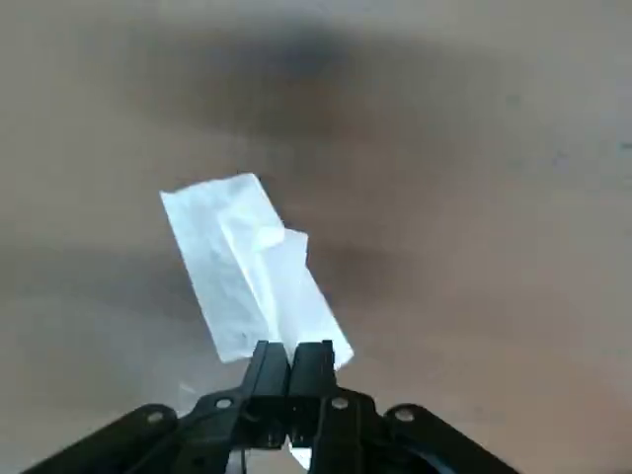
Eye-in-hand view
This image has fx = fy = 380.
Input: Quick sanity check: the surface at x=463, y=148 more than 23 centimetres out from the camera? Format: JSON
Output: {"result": false}
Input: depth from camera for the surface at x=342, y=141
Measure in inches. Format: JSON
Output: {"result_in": 7}
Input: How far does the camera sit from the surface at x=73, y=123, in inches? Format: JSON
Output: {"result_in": 6}
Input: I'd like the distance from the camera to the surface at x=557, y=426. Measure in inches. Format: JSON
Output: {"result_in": 11}
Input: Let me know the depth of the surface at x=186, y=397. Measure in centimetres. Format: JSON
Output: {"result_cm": 24}
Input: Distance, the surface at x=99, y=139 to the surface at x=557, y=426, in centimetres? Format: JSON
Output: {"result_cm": 34}
